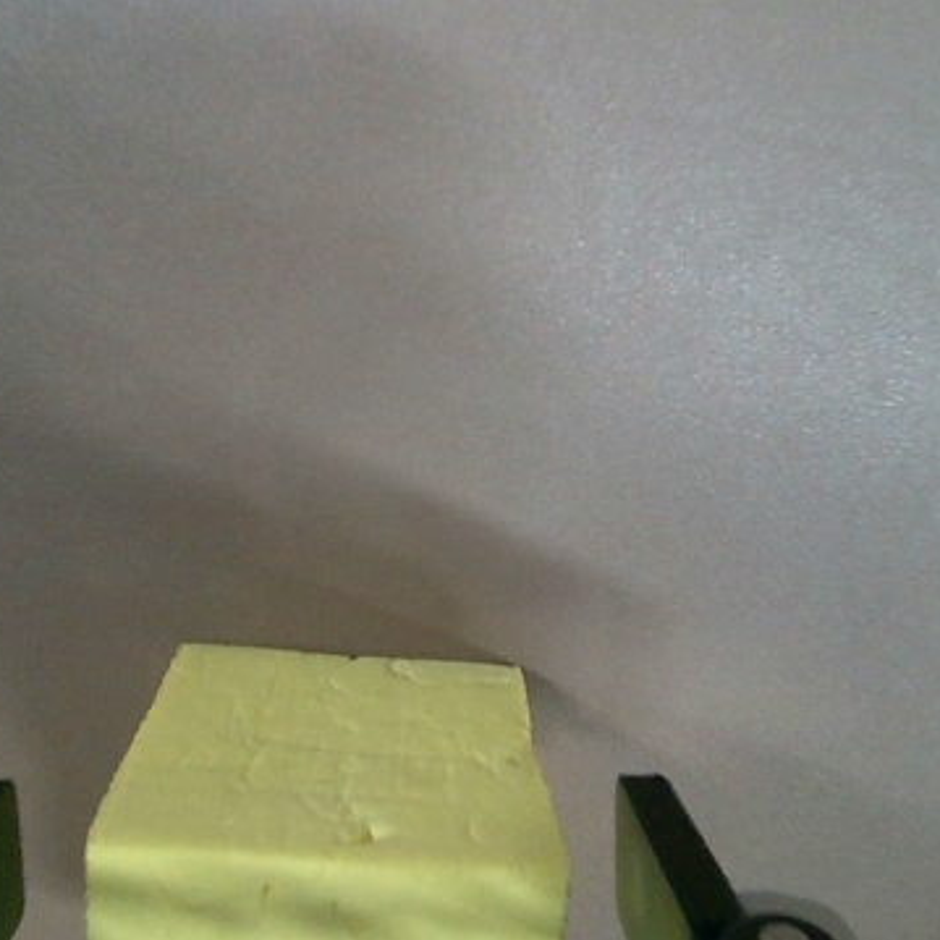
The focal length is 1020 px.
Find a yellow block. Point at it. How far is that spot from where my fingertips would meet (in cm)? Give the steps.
Where the fingertips would meet: at (319, 789), depth ≈ 16.4 cm
Yellow block: at (331, 849), depth ≈ 12.3 cm
Ahead = object depth - fingertip depth = 12.3 - 16.4 = -4.1 cm
Right of the fingertips ≈ 0.4 cm
Down from the fingertips ≈ -0.8 cm
Distance = sqrt(ahead^2 + right^2 + down^2) = sqrt((-4.1)^2 + 0.4^2 + (-0.8)^2) = 4.2 cm
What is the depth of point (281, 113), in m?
0.16
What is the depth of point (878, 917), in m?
0.20
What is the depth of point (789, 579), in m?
0.18
